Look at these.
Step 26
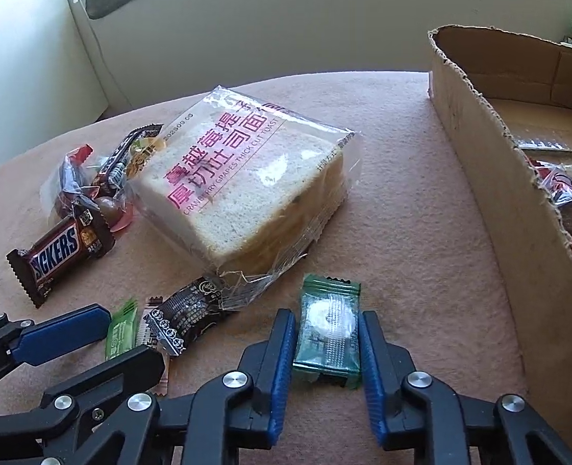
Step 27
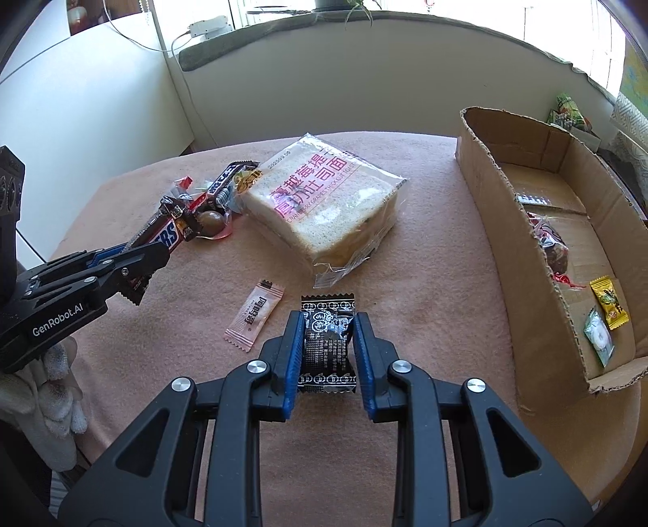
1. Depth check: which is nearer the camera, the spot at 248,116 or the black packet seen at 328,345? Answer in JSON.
{"answer": "black packet seen at 328,345"}
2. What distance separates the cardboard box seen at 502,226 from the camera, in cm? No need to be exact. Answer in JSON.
{"answer_cm": 13}
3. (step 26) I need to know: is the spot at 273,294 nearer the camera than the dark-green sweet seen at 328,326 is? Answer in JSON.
{"answer": false}
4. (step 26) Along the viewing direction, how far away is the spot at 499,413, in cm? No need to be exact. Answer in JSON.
{"answer_cm": 5}
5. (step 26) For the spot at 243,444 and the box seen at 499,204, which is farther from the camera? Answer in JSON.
{"answer": "box seen at 499,204"}
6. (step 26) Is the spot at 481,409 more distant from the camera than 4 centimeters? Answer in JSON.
{"answer": true}
